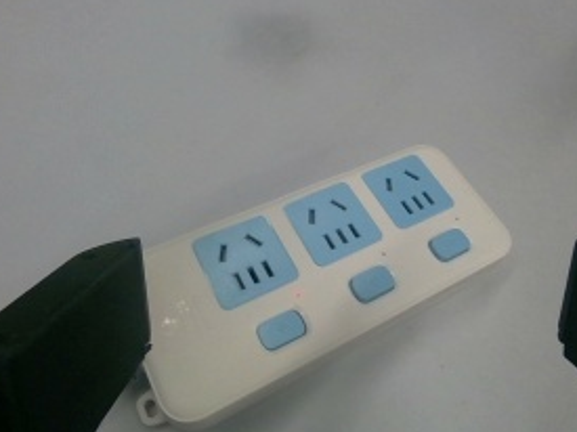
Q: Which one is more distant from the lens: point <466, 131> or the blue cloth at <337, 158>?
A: no blue cloth visible
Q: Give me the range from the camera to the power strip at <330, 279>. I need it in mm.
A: 186
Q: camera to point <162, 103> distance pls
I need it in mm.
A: 269
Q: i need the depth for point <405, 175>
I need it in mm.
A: 218
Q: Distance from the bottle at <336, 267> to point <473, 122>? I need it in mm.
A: not in the image
